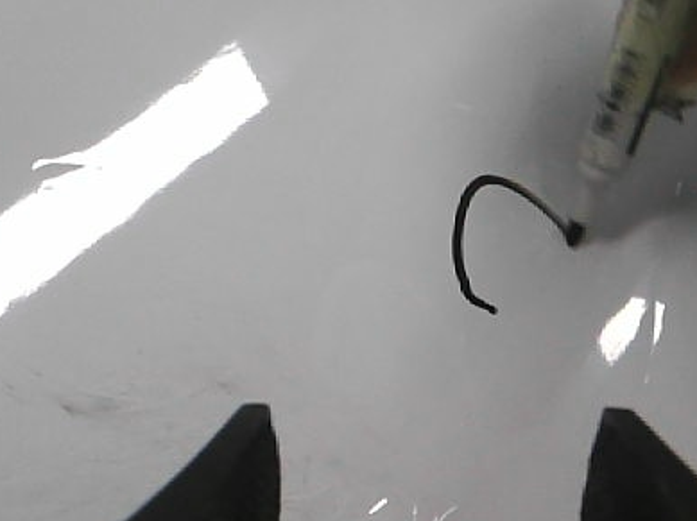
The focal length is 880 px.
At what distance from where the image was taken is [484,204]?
24.1 centimetres

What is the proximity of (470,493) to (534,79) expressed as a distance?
0.412 ft

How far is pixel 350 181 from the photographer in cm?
23.7

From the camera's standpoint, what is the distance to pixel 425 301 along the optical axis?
22.6cm

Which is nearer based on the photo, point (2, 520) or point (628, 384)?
point (2, 520)

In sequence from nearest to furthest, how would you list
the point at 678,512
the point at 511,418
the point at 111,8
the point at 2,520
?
the point at 678,512
the point at 2,520
the point at 511,418
the point at 111,8

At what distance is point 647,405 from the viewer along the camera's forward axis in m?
0.22

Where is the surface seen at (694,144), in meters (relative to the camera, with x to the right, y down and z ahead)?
(0.106, -0.036, 0.262)

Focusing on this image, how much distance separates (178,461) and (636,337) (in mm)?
120

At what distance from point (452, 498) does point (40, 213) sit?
0.12m

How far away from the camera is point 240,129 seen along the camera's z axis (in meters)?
0.24

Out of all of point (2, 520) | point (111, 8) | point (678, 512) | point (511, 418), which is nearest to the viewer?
point (678, 512)

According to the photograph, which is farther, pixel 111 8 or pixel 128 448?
pixel 111 8

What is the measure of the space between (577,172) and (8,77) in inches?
6.09

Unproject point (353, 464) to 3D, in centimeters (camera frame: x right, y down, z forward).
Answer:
(0.1, 4.7, 20.7)

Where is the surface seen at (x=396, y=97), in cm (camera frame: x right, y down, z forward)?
(1.4, -4.7, 25.1)

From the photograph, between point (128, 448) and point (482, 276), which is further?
point (482, 276)

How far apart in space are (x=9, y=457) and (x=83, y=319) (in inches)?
1.29

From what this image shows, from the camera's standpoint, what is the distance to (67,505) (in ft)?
0.64

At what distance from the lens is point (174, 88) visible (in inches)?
9.44

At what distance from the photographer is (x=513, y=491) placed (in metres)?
0.21

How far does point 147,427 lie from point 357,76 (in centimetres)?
11.2

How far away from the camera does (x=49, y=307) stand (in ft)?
0.69
